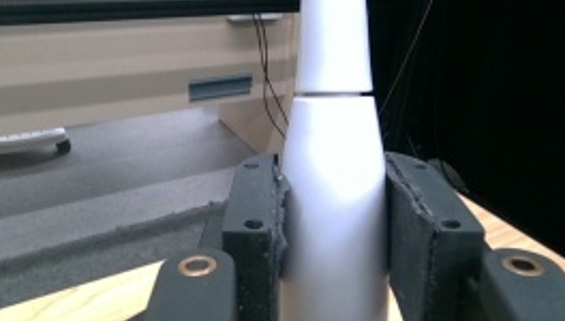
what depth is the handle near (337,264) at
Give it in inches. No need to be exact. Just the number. 4
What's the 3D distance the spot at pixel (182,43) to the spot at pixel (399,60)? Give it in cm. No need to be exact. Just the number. 60
